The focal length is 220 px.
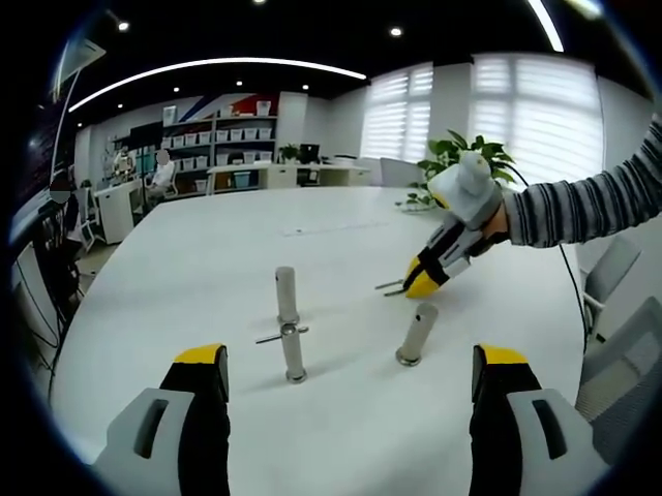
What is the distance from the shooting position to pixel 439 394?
15.7 centimetres

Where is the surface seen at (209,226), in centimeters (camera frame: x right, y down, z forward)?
(-34.6, -6.7, 48.3)

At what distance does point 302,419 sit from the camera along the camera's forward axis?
133 mm

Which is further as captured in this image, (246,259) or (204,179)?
(204,179)

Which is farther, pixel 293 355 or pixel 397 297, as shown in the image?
pixel 397 297

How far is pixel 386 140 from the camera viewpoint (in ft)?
11.46

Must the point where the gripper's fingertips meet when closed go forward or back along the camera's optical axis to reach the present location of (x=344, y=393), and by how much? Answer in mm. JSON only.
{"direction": "forward", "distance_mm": 44}

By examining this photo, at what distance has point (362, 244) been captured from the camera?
1.506ft

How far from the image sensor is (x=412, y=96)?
2791 mm

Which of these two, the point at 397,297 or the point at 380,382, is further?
the point at 397,297

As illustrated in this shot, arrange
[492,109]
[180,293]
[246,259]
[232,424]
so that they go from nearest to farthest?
[232,424], [180,293], [246,259], [492,109]

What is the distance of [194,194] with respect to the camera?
3.86m

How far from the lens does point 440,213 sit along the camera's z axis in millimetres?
832

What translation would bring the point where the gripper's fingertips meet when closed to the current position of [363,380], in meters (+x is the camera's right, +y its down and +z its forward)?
(0.014, 0.057, 0.057)

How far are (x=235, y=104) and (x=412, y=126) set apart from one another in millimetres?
4029

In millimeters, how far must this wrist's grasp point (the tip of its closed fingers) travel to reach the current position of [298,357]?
60

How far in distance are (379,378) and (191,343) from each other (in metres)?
0.20

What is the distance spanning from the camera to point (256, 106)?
13.103 feet

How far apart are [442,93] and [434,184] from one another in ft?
10.62

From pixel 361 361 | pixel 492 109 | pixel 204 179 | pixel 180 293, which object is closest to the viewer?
pixel 361 361

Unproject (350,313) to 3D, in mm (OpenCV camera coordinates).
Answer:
(7, 74, 259)

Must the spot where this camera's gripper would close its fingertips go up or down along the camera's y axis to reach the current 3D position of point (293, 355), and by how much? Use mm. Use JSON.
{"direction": "down", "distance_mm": 20}

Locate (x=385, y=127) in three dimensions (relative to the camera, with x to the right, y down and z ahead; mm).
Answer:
(736, -2265, 3455)

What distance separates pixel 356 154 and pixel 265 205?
13.550 ft

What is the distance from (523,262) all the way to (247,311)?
65.0 cm

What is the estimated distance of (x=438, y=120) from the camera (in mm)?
2469

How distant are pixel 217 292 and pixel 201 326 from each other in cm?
6.6
